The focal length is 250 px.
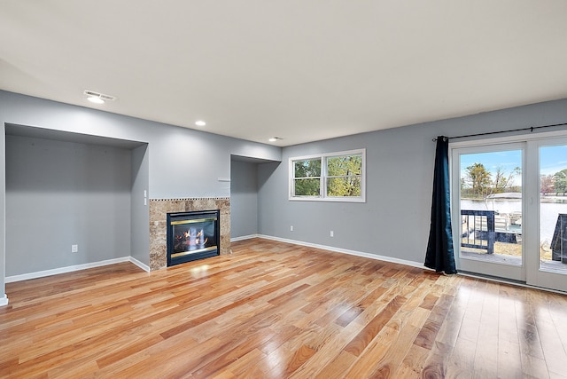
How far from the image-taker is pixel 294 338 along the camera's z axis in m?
2.20

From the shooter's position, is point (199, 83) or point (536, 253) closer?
point (199, 83)

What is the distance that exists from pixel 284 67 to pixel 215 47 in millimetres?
658

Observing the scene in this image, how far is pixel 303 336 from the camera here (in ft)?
7.30

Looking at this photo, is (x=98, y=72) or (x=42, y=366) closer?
(x=42, y=366)

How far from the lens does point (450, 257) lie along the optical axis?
152 inches

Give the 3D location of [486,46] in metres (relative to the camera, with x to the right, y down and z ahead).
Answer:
(1.67, -1.17, 2.03)

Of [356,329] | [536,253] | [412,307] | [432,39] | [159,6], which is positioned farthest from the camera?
[536,253]

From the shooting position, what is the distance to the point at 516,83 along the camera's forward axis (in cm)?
272

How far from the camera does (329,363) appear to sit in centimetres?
189

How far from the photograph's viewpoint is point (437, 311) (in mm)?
2713

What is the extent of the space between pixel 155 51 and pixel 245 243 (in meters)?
4.78

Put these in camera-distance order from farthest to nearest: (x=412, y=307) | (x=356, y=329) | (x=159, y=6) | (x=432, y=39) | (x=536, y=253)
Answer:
(x=536, y=253)
(x=412, y=307)
(x=356, y=329)
(x=432, y=39)
(x=159, y=6)

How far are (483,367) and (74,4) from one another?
12.5ft

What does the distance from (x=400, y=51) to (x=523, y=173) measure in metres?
2.93

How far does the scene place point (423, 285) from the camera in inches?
136

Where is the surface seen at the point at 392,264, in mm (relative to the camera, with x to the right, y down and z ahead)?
(1961, 1350, 4414)

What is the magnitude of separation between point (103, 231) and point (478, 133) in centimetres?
641

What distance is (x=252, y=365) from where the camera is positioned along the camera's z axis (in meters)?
1.87

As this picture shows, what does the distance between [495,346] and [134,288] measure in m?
4.01

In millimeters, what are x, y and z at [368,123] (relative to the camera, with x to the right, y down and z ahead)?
(1492, -1156, 4344)

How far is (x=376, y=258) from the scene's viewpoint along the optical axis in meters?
4.76
